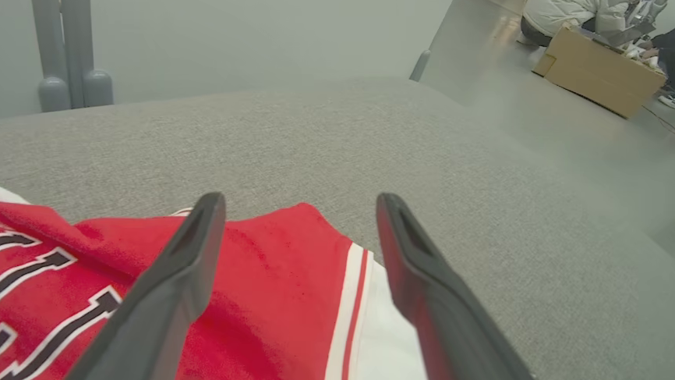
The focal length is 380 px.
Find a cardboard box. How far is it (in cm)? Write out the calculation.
Location: (581, 65)
Edge pixels: (547, 48), (649, 99)
Size in pixels = √((649 - 547)² + (99 - 48)²) = 114 px
Actual size ≈ 60.6 cm
Depth = focal length · actual size / size in pixels = 380 · 60.6 / 114 = 202.0 cm
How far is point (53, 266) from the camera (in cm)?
16.4
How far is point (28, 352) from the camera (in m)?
0.140
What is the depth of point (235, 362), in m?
0.174
